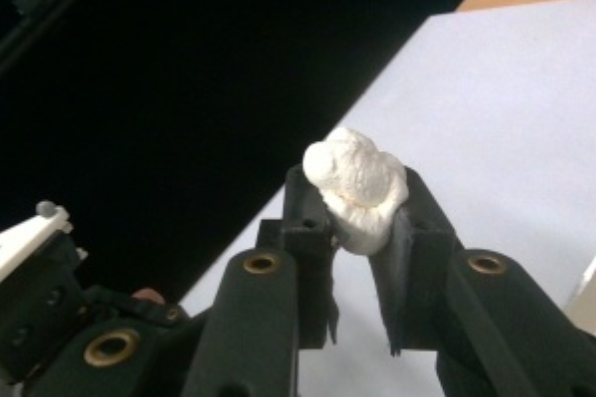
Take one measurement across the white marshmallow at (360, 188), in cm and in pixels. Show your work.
True size ≈ 2.0 cm
Opposite edges: (325, 205), (405, 168)
Size in the image = sqrt((405 - 325)^2 + (205 - 168)^2) = 88 px
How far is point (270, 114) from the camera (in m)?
1.04
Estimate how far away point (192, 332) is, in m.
0.07
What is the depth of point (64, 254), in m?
0.19
